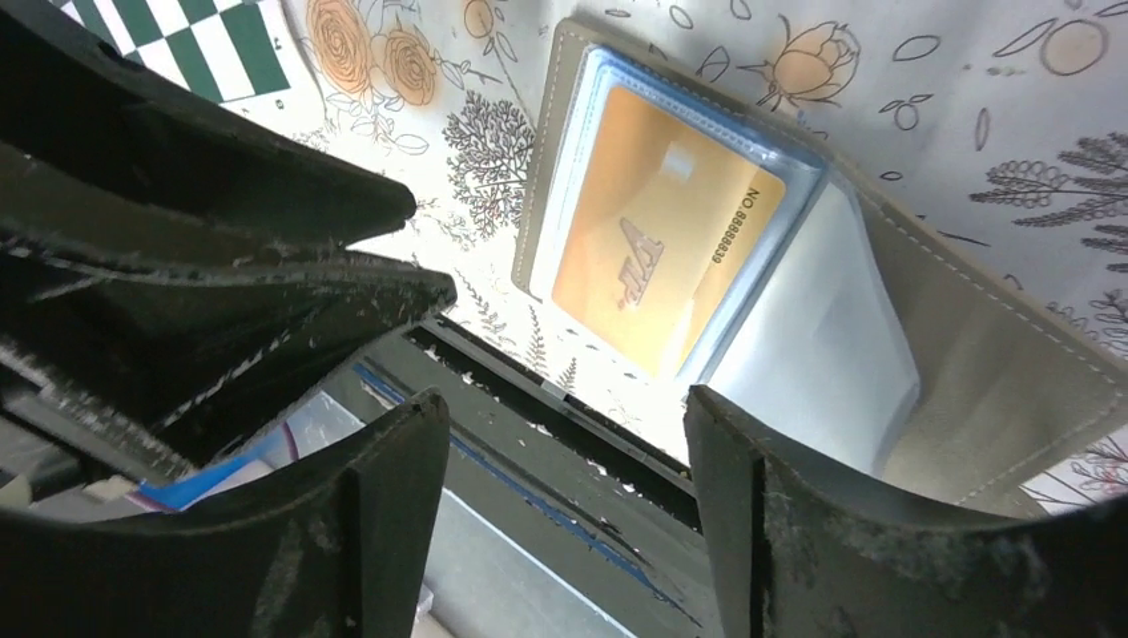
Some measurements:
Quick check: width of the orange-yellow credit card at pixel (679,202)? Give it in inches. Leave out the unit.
2
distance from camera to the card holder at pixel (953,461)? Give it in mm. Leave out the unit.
145
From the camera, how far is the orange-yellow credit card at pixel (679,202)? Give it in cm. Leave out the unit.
16
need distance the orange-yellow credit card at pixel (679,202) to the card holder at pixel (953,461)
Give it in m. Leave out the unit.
0.10
